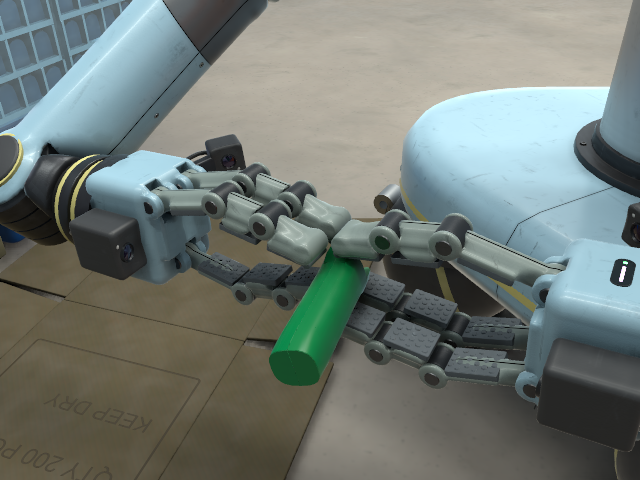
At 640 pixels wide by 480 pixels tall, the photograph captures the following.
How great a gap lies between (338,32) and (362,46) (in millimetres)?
160

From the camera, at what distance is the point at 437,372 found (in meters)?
0.295

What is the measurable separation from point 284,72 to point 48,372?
1.067 m

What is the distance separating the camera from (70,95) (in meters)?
0.404

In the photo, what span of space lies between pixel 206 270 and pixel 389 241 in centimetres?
13.0

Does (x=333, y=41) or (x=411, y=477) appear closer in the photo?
(x=411, y=477)

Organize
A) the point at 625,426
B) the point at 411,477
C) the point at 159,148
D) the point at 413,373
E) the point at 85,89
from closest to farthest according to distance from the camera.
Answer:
the point at 625,426, the point at 85,89, the point at 411,477, the point at 413,373, the point at 159,148

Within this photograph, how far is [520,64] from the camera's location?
63.22 inches

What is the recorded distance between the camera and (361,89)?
1461mm

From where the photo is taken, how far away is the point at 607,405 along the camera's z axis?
22.5cm

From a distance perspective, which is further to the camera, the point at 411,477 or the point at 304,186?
the point at 411,477

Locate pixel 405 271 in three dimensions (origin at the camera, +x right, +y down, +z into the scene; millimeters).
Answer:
(97, 36, 694)

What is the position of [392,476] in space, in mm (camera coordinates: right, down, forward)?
(69, 226, 588)

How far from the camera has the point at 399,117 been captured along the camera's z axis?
1317 millimetres

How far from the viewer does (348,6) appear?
7.035 feet

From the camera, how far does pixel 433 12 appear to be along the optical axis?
206.5 cm

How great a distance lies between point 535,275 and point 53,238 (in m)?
0.326

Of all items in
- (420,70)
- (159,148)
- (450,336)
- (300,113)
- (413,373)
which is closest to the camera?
(450,336)

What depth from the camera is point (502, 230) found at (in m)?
0.494

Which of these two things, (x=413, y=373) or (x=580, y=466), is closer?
(x=580, y=466)

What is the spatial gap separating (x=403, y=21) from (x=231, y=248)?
53.05 inches

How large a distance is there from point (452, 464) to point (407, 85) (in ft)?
3.496

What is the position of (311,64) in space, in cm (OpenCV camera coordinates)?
(-2.2, -46.3, 161.9)
